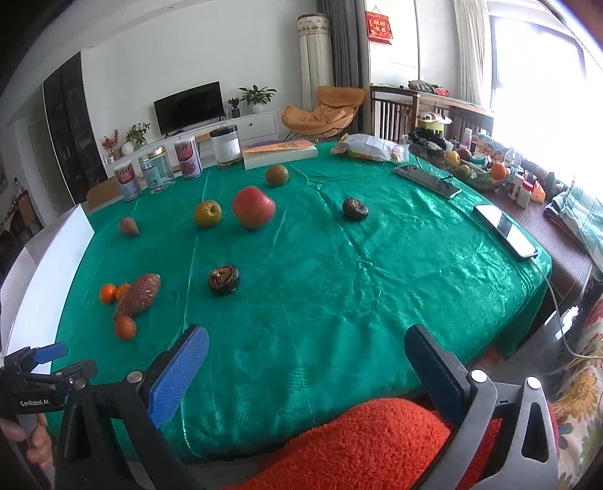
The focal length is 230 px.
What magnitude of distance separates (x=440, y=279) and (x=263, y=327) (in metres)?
0.226

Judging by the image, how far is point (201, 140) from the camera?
2203 mm

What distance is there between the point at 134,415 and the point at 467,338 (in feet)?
0.926

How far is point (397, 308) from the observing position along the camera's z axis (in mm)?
241

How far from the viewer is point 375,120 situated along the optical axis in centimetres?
211.8

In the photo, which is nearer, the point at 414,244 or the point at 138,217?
the point at 414,244

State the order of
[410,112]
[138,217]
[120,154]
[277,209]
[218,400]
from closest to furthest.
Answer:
[218,400] → [277,209] → [138,217] → [410,112] → [120,154]

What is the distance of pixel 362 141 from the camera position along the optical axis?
57.2 centimetres

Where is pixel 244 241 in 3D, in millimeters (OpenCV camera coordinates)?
(-94, -26, 349)

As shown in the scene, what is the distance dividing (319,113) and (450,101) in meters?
1.344

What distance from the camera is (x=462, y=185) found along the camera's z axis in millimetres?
467

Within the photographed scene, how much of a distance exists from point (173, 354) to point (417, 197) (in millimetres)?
471

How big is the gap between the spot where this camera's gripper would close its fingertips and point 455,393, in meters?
0.088

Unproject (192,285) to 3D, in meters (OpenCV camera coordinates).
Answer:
(-0.153, 0.036, 0.288)

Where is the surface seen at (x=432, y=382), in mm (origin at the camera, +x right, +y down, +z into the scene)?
(52, 50, 74)

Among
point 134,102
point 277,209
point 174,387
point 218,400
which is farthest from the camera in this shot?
point 134,102

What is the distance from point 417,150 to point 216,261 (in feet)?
2.774

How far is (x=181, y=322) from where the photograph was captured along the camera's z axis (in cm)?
24.3

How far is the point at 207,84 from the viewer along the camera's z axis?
2049mm

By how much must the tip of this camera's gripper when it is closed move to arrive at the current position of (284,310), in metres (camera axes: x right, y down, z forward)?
(-0.024, 0.020, 0.123)

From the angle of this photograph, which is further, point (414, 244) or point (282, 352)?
point (414, 244)

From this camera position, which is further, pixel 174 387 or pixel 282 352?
pixel 282 352

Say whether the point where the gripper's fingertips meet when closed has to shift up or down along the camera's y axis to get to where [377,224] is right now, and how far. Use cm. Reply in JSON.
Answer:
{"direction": "up", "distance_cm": 9.2}

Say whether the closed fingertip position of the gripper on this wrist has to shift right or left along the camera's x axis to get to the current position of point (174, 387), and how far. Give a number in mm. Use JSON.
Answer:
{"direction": "left", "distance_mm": 52}

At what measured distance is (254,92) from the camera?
2.271 metres

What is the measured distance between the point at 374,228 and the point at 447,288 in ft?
0.483

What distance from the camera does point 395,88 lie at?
1.597m
